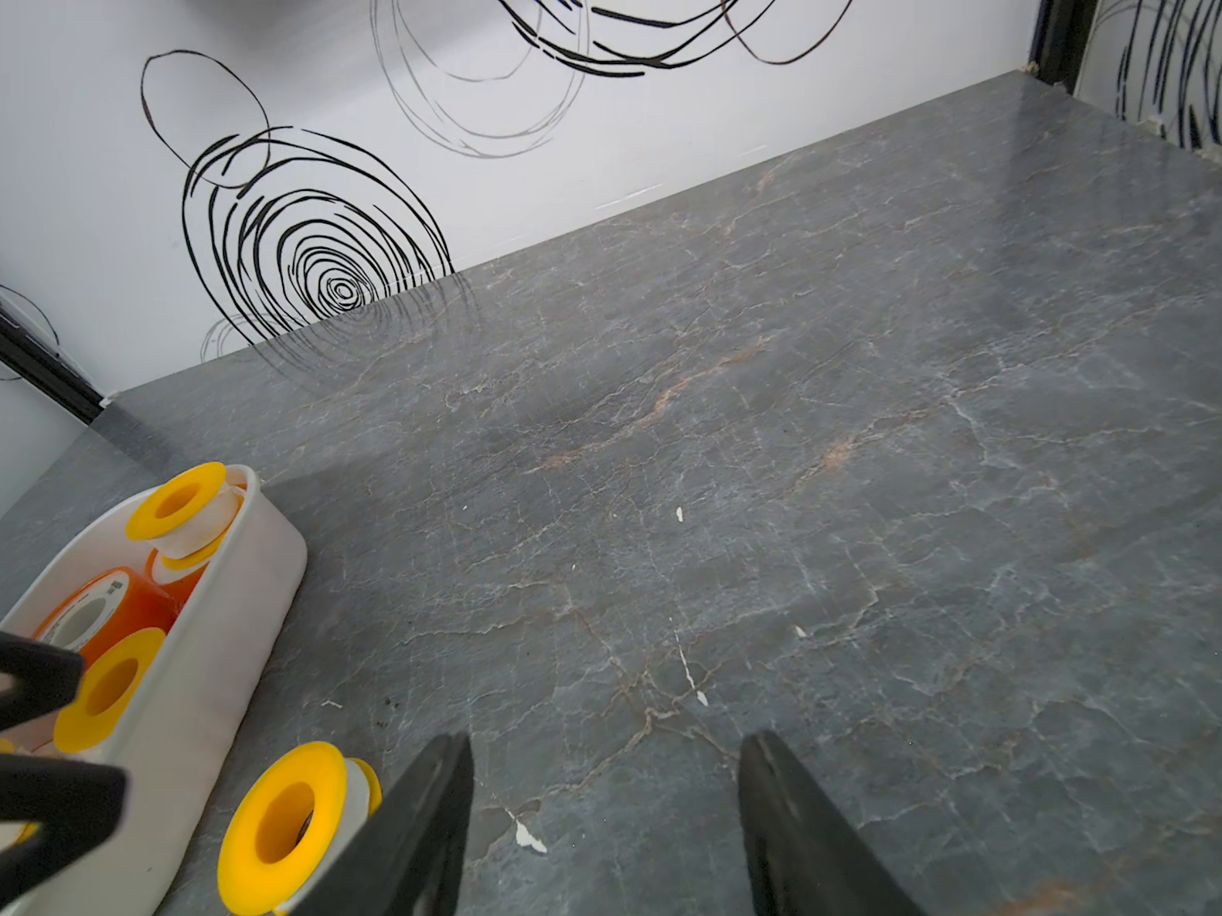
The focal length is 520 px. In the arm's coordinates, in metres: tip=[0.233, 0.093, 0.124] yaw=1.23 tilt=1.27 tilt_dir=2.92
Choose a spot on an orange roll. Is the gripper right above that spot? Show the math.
Orange roll: at (120, 604)
Going straight down, the gripper lands at: (732, 876)
Error right in the image ≈ -0.319 m
Error up in the image ≈ 0.122 m
Image right, in the arm's axes = (cos(yaw), sin(yaw)) = (cos(1.23), sin(1.23)) = (0.334, 0.942)
Image up, in the arm's axes = (-sin(yaw), cos(yaw)) = (-0.942, 0.334)
Move = error right × image right + error up × image up = -0.319 × (0.334, 0.942) + 0.122 × (-0.942, 0.334) = (-0.221, -0.260) m
Target = tip + move = (0.233, 0.093) + (-0.221, -0.260) = (0.012, -0.167) m
Length of the move = √((-0.221)² + (-0.260)²) = 0.341 m
Lined up (within 0.02 m)? 0.341 ≥ 0.02, so no
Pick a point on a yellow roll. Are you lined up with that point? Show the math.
Yellow roll: at (296, 822)
Going straight down, the gripper lands at: (732, 876)
Error right in the image ≈ -0.183 m
Error up in the image ≈ 0.023 m
Image right, in the arm's axes = (cos(yaw), sin(yaw)) = (cos(1.23), sin(1.23)) = (0.334, 0.942)
Image up, in the arm's axes = (-sin(yaw), cos(yaw)) = (-0.942, 0.334)
Move = error right × image right + error up × image up = -0.183 × (0.334, 0.942) + 0.023 × (-0.942, 0.334) = (-0.083, -0.165) m
Target = tip + move = (0.233, 0.093) + (-0.083, -0.165) = (0.150, -0.072) m
Length of the move = √((-0.083)² + (-0.165)²) = 0.185 m
Lined up (within 0.02 m)? 0.185 ≥ 0.02, so no
